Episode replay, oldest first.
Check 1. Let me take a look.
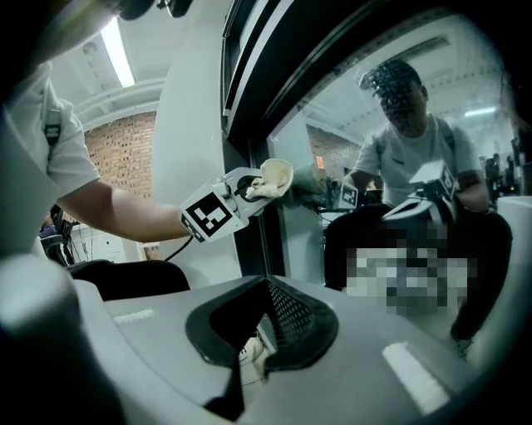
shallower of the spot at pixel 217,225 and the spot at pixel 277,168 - The spot at pixel 217,225.
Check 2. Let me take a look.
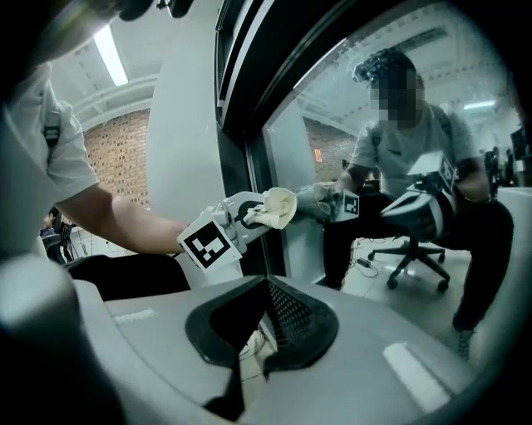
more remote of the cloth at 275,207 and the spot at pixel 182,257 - The spot at pixel 182,257.
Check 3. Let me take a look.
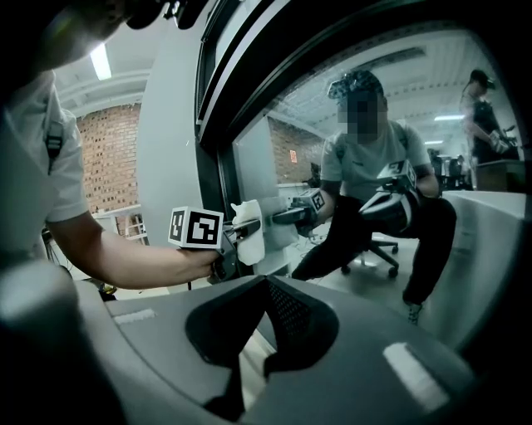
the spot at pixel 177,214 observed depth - 19.1 cm.
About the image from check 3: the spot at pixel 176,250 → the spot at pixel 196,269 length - 5.1 cm.
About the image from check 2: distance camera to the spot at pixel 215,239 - 16.8 cm.
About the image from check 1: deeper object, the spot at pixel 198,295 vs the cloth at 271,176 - The cloth at 271,176.
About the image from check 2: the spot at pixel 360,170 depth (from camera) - 44.5 cm.
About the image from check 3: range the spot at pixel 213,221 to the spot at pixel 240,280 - 14.2 cm.
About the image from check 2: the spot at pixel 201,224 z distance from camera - 16.1 cm.
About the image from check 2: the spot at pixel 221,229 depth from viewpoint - 17.8 cm.
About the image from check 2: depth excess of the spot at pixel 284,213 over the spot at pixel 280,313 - 14.1 cm.
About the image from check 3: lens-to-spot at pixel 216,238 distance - 21.0 cm.
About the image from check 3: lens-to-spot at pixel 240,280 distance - 9.3 cm.
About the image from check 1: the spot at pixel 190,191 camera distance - 41.7 cm.
